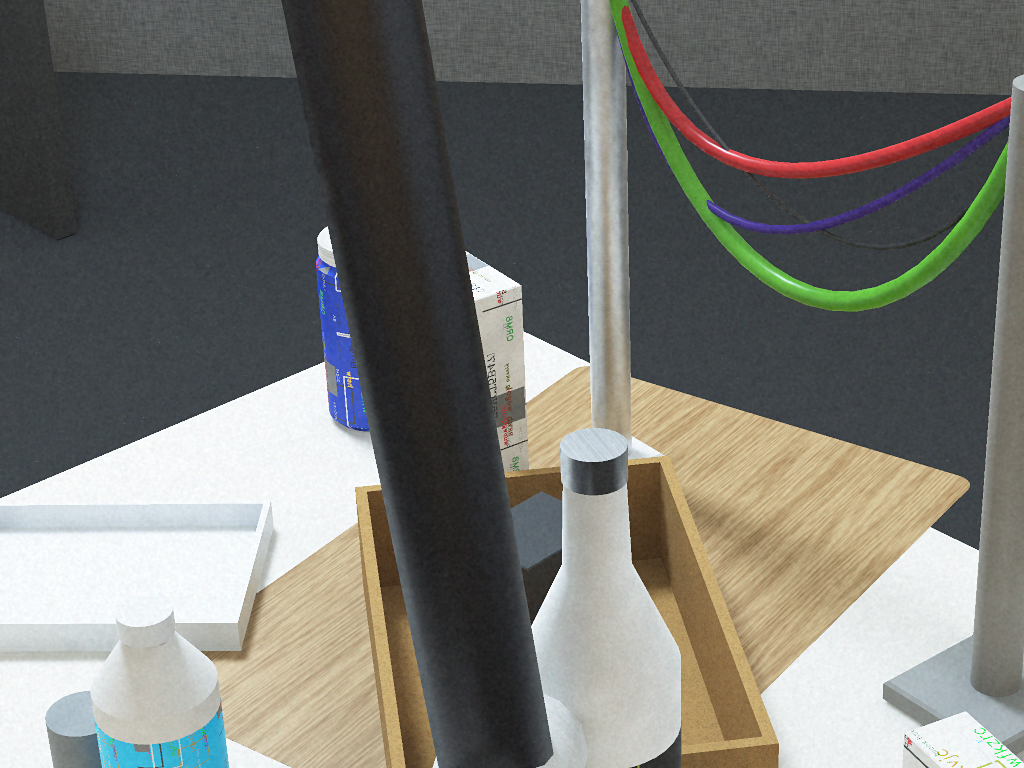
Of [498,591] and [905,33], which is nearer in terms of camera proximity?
[498,591]

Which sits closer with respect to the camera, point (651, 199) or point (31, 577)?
point (31, 577)

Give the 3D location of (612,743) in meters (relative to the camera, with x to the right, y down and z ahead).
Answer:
(0.046, 0.164, 1.019)

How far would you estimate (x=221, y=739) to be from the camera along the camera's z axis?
1188 mm

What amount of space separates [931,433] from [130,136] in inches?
70.20

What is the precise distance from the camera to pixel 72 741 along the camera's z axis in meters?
1.234

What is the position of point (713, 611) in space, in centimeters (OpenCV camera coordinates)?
(11.5, 13.0, 127.5)

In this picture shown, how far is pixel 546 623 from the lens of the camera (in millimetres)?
1021

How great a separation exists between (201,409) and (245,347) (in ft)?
0.647

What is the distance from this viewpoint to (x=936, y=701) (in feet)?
4.213

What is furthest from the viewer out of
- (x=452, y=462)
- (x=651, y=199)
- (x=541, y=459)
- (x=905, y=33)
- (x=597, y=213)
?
(x=905, y=33)

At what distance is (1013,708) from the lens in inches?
50.21

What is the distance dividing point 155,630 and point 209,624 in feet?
0.746

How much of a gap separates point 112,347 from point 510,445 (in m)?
2.097

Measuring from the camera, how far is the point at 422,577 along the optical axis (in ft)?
3.003

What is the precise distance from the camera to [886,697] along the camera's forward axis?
1307mm

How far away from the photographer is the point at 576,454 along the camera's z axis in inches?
38.62
